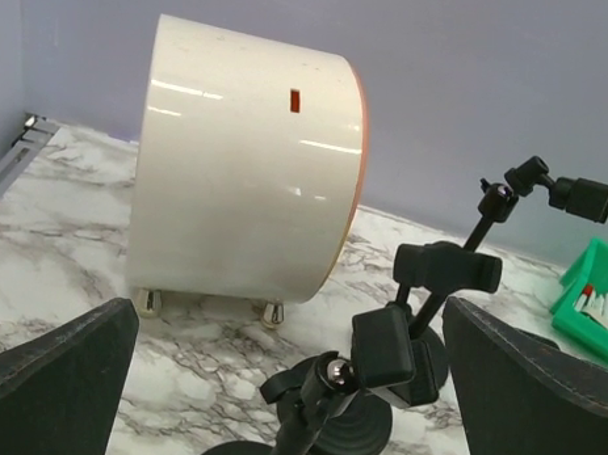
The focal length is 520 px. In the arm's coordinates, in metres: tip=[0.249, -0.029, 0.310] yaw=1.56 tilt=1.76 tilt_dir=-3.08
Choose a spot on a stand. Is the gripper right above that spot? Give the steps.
Stand: at (353, 438)
Spot straight below the gripper: below the image
Offset right in the image ≈ 0.139 m
Offset up in the image ≈ 0.144 m
Image right, in the arm's axes = (cos(yaw), sin(yaw)) = (cos(1.56), sin(1.56)) = (0.011, 1.000)
Image up, in the arm's axes = (-sin(yaw), cos(yaw)) = (-1.000, 0.011)
Move = offset right × image right + offset up × image up = 0.139 × (0.011, 1.000) + 0.144 × (-1.000, 0.011) = (-0.142, 0.141) m
New position = tip + move = (0.249, -0.029) + (-0.142, 0.141) = (0.107, 0.112) m
Distance to move = √((-0.142)² + 0.141²) = 0.200 m
Lined up (within 0.02 m)? 0.200 ≥ 0.02, so no
